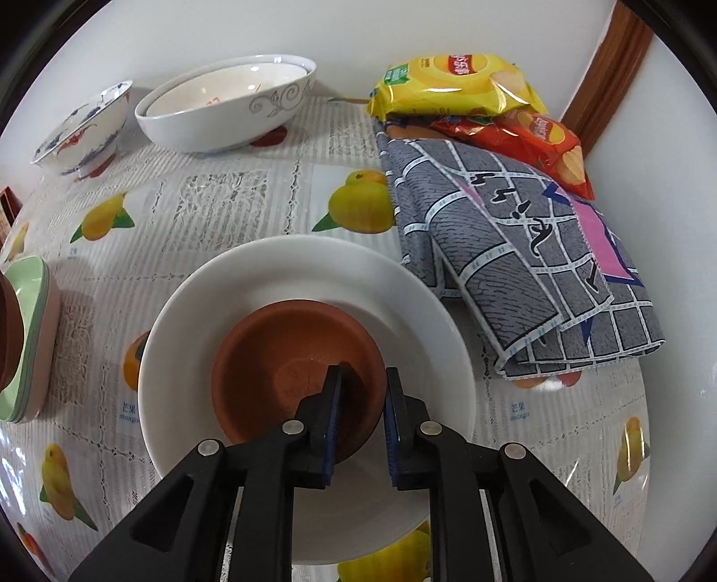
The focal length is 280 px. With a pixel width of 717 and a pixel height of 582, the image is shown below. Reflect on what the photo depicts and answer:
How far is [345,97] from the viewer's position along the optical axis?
0.982ft

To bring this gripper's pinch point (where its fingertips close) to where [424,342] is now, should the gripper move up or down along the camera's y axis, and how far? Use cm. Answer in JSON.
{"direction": "up", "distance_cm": 2.2}

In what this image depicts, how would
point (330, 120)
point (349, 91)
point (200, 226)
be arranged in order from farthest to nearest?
point (349, 91) > point (330, 120) > point (200, 226)

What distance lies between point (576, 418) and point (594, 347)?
5.7 cm

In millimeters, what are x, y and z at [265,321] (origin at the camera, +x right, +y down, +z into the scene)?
(-41, 7, 111)

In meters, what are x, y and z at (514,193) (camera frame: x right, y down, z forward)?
(0.117, -0.087, 0.180)

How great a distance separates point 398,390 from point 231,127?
0.227 metres

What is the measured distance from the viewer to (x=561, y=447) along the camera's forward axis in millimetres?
138

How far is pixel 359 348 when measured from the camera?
0.111m

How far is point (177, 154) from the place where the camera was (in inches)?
8.25

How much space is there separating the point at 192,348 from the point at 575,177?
351 mm

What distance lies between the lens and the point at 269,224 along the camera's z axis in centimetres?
18.1

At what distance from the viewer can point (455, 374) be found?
0.096 metres

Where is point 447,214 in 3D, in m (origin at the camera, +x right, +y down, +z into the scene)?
(0.044, -0.048, 0.136)

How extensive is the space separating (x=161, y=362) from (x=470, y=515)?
0.106 metres

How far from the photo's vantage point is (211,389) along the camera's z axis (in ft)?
0.302

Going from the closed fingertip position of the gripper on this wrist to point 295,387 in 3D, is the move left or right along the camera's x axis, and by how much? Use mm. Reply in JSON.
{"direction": "left", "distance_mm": 32}

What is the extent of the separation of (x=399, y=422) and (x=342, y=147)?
0.245 m

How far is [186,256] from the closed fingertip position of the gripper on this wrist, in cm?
14.5

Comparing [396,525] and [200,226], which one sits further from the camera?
[200,226]

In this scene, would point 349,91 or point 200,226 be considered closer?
point 200,226

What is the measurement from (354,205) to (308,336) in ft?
0.392

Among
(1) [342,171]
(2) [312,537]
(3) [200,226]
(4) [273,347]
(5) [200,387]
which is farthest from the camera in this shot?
(1) [342,171]

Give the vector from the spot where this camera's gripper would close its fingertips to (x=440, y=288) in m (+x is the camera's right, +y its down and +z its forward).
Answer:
(0.042, -0.046, 0.024)

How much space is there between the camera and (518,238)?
17.1 cm

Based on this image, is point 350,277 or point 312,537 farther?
point 350,277

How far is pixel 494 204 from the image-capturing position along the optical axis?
0.177 metres
